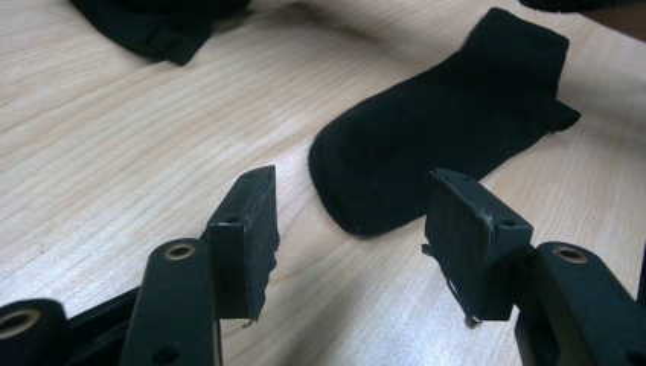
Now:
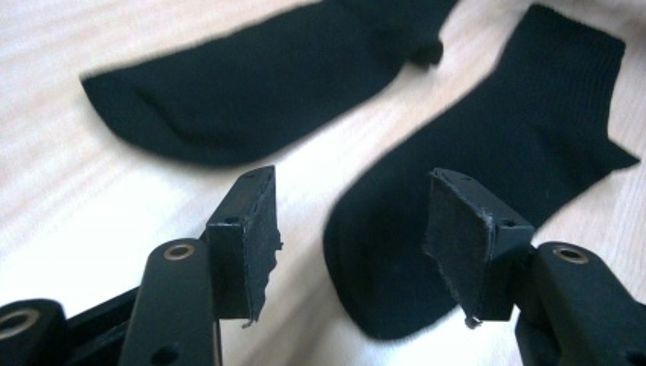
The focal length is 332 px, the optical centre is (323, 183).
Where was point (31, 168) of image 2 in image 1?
[50, 90]
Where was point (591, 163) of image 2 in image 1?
[543, 121]
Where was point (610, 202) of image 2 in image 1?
[560, 152]
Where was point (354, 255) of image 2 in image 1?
[335, 171]
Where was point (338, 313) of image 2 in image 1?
[321, 213]
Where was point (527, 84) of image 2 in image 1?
[487, 63]
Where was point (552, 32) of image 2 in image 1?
[507, 28]
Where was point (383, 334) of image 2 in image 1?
[360, 231]
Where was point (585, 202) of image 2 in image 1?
[539, 150]
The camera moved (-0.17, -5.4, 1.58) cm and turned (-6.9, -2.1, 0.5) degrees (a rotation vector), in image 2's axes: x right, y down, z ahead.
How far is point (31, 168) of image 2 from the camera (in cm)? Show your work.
Match in image 1: (50, 90)
Lens distortion: small
Without the rotation = (50, 90) rotated by (6.9, 2.1, -0.5) degrees = (58, 51)
Disparity in y = 51 - 168 = -117 px
Pixels from centre = 51 - 183 = -132 px
Depth = (focal length * move down - pixels from centre * move ahead) / disparity = (332 * (-5.4) - (-132) * 1.58) / (-117) = (-1792.8 - (-208.56)) / (-117) = -1584.24 / (-117) = 13.5 cm
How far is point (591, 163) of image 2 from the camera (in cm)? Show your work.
Match in image 1: (543, 121)
Lens distortion: small
Without the rotation = (543, 121) rotated by (6.9, 2.1, -0.5) degrees = (568, 74)
Disparity in y = 74 - 163 = -89 px
Pixels from centre = 74 - 183 = -109 px
Depth = (focal length * move down - pixels from centre * move ahead) / disparity = (332 * (-5.4) - (-109) * 1.58) / (-89) = (-1792.8 - (-172.22)) / (-89) = -1620.58 / (-89) = 18.2 cm
